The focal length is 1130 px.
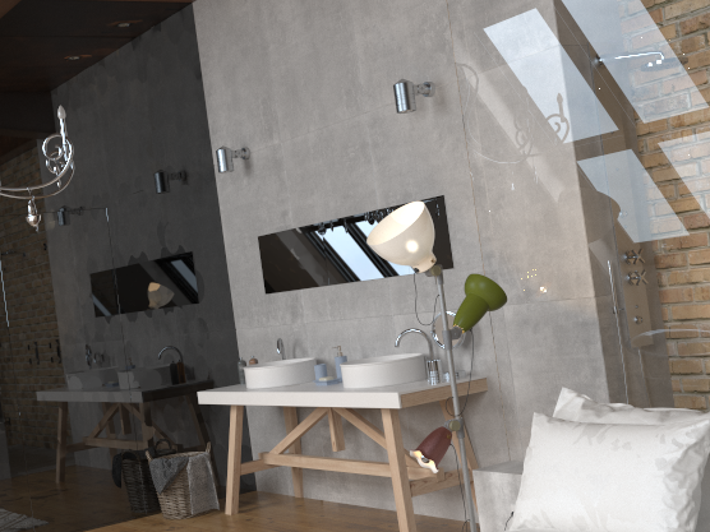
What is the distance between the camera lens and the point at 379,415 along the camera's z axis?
21.2 feet

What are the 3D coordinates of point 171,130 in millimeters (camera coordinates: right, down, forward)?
(-1227, -908, 7519)

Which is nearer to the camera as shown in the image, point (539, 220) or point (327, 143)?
point (539, 220)

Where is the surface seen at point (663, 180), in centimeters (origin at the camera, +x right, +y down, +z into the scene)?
(105, -29, 399)

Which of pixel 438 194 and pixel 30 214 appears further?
pixel 438 194

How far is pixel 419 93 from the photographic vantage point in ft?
19.0

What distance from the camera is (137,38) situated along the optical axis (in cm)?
743

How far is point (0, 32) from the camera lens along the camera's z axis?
6.88 metres

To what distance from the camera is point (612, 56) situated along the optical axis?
4.11 m

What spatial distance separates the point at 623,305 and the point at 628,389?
12.1 inches

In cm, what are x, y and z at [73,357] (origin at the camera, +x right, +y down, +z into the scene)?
(-176, 58, 696)

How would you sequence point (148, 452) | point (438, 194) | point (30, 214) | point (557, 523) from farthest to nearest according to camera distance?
point (148, 452) > point (438, 194) > point (30, 214) > point (557, 523)

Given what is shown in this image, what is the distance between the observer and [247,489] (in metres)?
7.61

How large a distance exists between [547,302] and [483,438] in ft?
4.94

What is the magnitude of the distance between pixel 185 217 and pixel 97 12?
1460 millimetres

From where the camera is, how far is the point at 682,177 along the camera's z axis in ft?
12.9

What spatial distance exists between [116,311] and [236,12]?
2.08 m

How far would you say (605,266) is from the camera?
422 cm

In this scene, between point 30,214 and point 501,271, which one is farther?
point 30,214

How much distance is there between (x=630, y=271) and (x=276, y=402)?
265cm

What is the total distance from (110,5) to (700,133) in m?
4.61

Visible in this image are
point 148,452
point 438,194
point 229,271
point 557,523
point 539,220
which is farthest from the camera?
point 229,271

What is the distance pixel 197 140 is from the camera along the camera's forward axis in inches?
300
